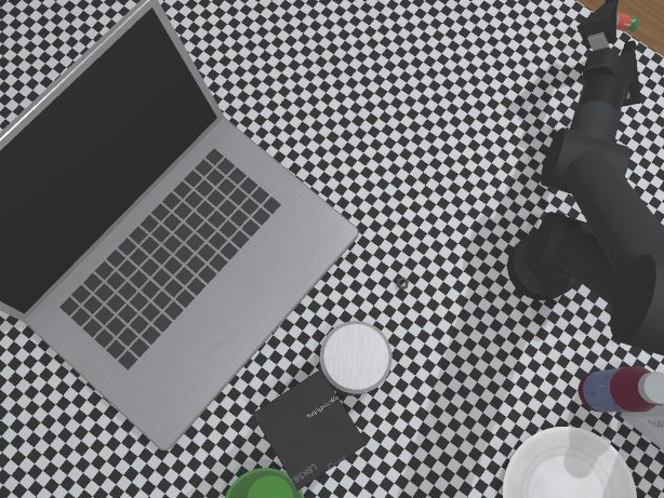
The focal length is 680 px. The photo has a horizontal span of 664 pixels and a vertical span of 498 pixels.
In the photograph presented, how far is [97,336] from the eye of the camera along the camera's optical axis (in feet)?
2.572

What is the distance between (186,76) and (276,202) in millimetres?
180

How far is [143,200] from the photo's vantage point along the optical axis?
32.45 inches

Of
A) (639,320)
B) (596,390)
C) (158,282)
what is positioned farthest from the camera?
(158,282)

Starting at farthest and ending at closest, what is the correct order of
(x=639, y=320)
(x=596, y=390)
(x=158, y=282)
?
(x=158, y=282) > (x=596, y=390) > (x=639, y=320)

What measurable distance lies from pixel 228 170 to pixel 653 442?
59.4cm

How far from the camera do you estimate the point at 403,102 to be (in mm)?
875

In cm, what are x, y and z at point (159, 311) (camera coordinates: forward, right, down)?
(79.2, -20.1, 7.3)

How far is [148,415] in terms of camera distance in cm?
76.6

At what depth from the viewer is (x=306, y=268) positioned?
80.9 centimetres

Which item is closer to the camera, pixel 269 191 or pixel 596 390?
pixel 596 390

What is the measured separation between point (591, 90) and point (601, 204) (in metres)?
0.213

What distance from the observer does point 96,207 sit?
0.771 metres

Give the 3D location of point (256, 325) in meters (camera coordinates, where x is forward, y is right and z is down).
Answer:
(0.792, -0.088, 0.090)

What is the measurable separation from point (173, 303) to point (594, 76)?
53.6 centimetres

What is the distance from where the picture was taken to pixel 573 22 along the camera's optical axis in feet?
2.977

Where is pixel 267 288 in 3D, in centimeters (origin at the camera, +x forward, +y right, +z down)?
(80.2, -7.6, 4.7)

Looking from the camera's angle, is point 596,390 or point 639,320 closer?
point 639,320

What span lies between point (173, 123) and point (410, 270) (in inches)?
12.98

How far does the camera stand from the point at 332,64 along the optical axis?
2.904ft

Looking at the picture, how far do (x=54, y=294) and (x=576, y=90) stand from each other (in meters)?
0.701

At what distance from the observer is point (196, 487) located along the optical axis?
29.94 inches

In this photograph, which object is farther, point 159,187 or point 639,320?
point 159,187
